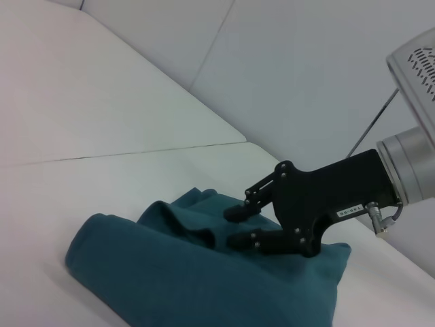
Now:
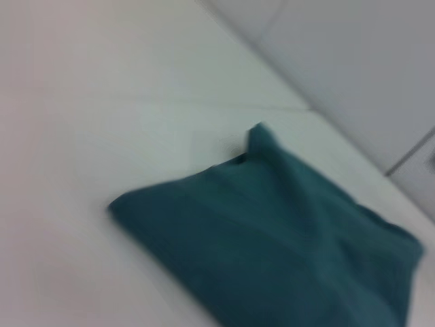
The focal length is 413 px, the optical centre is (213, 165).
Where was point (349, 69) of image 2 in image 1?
[272, 102]
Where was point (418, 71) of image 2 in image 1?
[331, 97]
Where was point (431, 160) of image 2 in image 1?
hidden
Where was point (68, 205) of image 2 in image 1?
[19, 274]
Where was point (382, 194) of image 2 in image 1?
hidden
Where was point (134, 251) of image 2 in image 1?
[86, 305]
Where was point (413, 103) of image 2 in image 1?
[332, 124]
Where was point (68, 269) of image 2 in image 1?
out of view
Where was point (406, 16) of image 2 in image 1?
[312, 50]
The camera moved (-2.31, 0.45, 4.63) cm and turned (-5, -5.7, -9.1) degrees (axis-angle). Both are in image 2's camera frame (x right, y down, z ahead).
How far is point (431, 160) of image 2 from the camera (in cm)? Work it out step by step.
In image 1: hidden, so can't triangulate
Estimated depth ≈ 72.4 cm
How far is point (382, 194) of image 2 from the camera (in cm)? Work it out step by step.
In image 1: hidden, so can't triangulate
Estimated depth ≈ 67.8 cm
